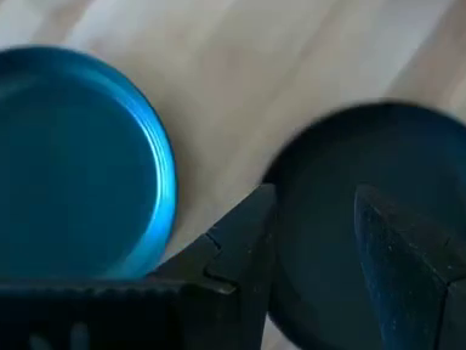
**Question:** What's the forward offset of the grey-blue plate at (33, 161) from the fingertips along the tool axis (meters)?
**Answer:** 0.17m

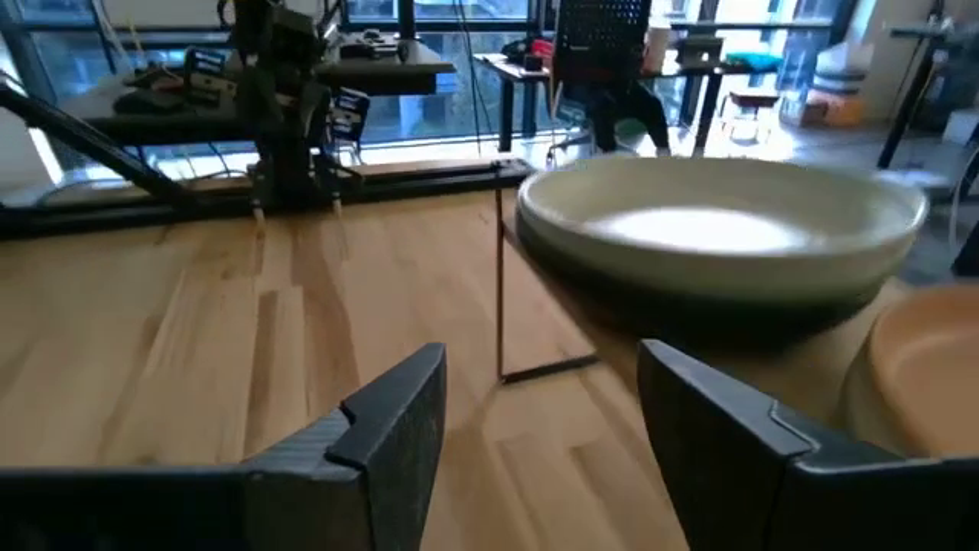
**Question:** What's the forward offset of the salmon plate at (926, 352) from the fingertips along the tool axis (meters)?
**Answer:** 0.08m

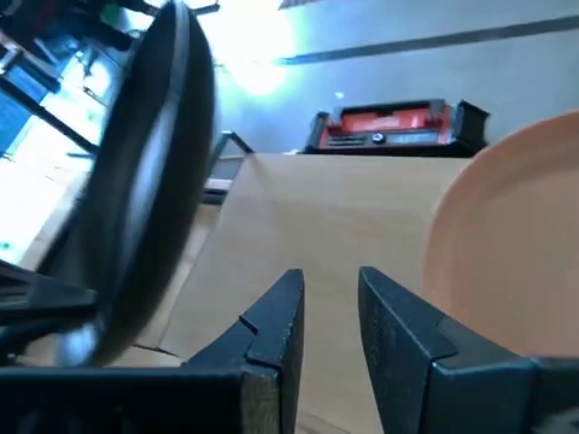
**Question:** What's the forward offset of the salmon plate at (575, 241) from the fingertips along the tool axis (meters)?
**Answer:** 0.11m

